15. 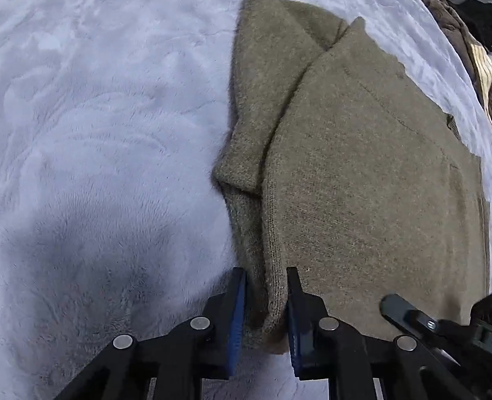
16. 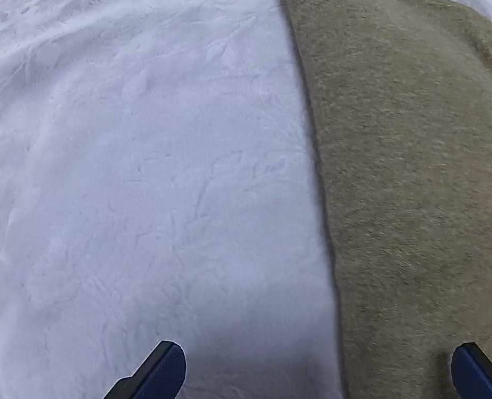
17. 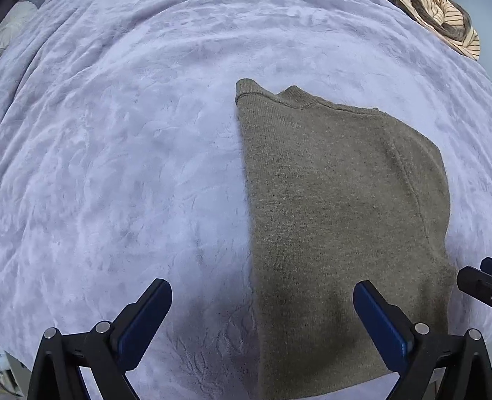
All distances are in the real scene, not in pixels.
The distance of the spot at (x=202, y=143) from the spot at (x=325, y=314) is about 7 inches.
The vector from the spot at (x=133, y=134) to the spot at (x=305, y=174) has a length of 8 inches.
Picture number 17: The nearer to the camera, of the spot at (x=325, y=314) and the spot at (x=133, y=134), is the spot at (x=325, y=314).
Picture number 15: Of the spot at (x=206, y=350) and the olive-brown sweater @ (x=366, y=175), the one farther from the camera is the olive-brown sweater @ (x=366, y=175).
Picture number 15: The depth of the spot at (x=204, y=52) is 5 inches.
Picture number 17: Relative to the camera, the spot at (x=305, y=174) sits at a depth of 6 inches.
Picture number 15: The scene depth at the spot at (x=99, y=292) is 4 inches.
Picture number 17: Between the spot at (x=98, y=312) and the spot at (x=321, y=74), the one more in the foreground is the spot at (x=98, y=312).
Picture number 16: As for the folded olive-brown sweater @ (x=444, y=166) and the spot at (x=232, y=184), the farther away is the spot at (x=232, y=184).
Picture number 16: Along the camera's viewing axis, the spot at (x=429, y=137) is 5 inches out.
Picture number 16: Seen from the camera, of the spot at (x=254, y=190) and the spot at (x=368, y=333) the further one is the spot at (x=254, y=190).
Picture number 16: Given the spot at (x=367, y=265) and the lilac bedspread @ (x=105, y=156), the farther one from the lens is the lilac bedspread @ (x=105, y=156).
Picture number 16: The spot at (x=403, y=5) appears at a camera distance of 7 inches.
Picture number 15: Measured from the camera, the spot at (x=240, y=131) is 5 inches away.
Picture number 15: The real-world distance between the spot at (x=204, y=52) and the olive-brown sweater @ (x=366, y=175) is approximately 5 inches.
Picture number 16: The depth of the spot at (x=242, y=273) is 5 inches.
